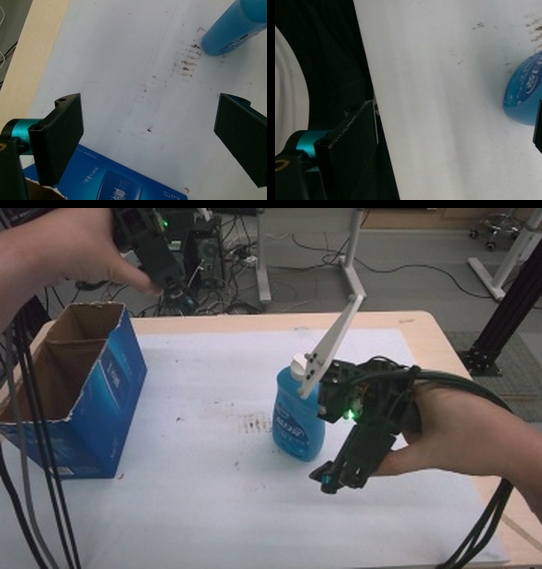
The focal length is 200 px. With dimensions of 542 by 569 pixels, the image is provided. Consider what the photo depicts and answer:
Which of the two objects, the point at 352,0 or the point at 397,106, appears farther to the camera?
the point at 352,0

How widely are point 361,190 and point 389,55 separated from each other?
183mm

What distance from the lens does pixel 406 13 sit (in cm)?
28.3

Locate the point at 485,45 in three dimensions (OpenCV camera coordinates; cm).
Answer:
(10.5, -7.3, 26.2)

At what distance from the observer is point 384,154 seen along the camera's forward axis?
27.4cm

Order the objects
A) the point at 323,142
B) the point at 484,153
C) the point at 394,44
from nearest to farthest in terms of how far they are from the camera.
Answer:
1. the point at 323,142
2. the point at 484,153
3. the point at 394,44

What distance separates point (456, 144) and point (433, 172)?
0.05 metres

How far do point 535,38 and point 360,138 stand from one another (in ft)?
0.89

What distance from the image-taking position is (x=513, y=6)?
26.0 centimetres

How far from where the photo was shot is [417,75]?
0.27 m

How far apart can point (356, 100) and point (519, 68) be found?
21.4 centimetres

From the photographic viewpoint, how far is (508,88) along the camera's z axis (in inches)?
9.65

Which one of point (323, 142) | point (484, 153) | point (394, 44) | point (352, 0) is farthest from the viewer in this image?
point (352, 0)

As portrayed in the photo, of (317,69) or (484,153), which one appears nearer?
(484,153)

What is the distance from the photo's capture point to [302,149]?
75 millimetres

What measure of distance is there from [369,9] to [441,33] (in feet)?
0.35

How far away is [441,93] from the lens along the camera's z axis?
0.878 ft

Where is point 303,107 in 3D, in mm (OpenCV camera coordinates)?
(-126, 9, 261)

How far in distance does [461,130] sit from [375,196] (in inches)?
5.60

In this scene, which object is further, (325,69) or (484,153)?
(325,69)

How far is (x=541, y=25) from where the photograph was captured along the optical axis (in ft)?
0.83

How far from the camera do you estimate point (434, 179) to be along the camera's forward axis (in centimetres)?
26.2

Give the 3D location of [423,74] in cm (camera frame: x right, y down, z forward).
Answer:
(2.1, -3.5, 27.3)
